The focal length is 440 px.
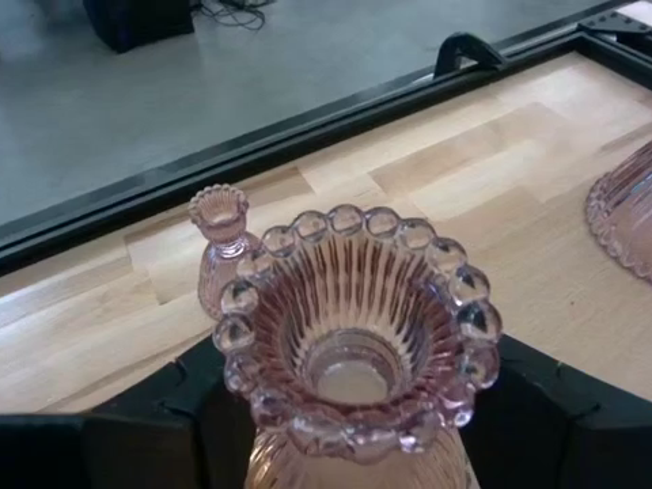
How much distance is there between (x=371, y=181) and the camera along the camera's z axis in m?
0.42

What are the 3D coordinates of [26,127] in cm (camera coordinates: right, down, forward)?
(-141.4, -55.4, 201.5)

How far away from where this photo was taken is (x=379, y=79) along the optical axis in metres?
2.18

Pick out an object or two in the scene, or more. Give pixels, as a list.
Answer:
- pink glass holder (352, 356)

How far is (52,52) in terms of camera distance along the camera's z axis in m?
2.45

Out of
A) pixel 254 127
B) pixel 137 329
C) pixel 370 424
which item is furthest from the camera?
pixel 254 127

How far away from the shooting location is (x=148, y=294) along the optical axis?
1.135 feet

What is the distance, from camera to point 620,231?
17.7 centimetres

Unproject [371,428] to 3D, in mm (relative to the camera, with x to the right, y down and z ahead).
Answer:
(6, 25, 60)

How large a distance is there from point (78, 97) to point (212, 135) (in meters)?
0.82

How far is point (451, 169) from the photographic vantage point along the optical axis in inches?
16.82

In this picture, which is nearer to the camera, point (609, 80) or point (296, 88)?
point (609, 80)

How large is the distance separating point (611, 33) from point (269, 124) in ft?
5.16

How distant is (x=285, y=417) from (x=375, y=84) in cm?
224.1

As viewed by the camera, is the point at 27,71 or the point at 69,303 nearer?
the point at 69,303

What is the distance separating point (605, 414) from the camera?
0.06 metres

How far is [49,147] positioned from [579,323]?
224.7 cm

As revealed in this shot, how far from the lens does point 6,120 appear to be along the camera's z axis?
6.756ft
